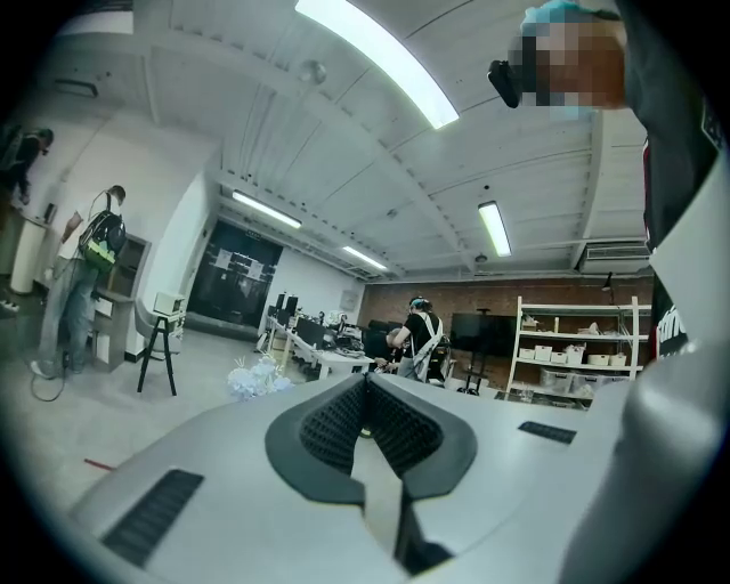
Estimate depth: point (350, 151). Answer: about 179 cm
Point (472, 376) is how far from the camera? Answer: about 325 cm
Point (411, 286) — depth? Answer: about 539 cm
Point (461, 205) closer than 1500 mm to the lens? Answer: nope
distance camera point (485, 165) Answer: about 149 cm
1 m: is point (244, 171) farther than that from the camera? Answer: yep
